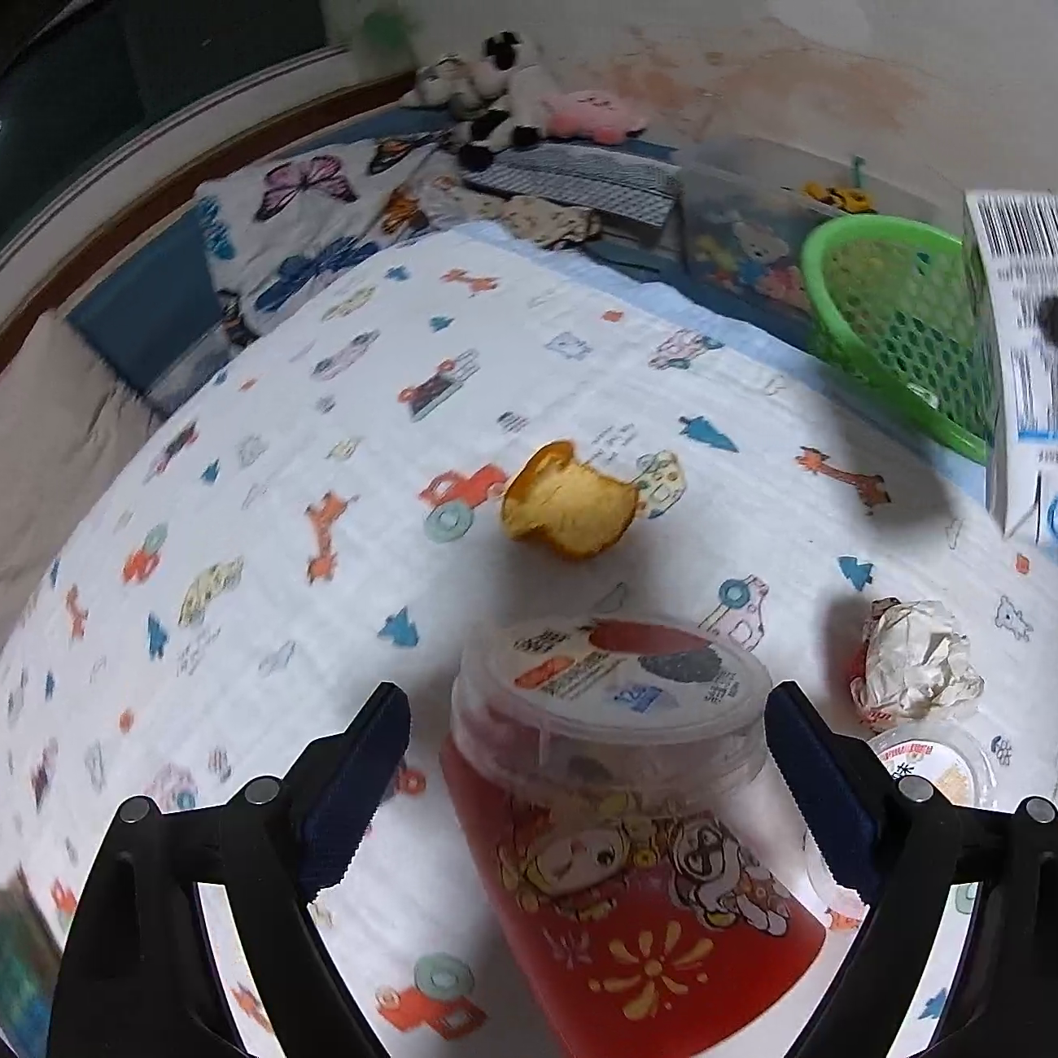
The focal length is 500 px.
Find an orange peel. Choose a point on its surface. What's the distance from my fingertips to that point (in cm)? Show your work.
Where the fingertips would meet: at (582, 684), depth ≈ 13.1 cm
Orange peel: at (570, 505), depth ≈ 20.2 cm
Ahead = object depth − fingertip depth = 20.2 − 13.1 = 7.1 cm
Right of the fingertips ≈ -0.5 cm
Down from the fingertips ≈ -5.4 cm
Distance = √(ahead² + right² + down²) = √(7.1² + (-0.5)² + (-5.4)²) = 8.9 cm
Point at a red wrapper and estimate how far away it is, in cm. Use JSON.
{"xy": [643, 920], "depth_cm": 8.5}
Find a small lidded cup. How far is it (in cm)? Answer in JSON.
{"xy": [944, 766], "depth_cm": 11.8}
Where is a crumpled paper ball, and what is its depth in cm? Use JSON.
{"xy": [915, 660], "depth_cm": 12.9}
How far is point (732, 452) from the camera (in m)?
0.23
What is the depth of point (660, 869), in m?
0.09
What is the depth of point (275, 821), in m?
0.06
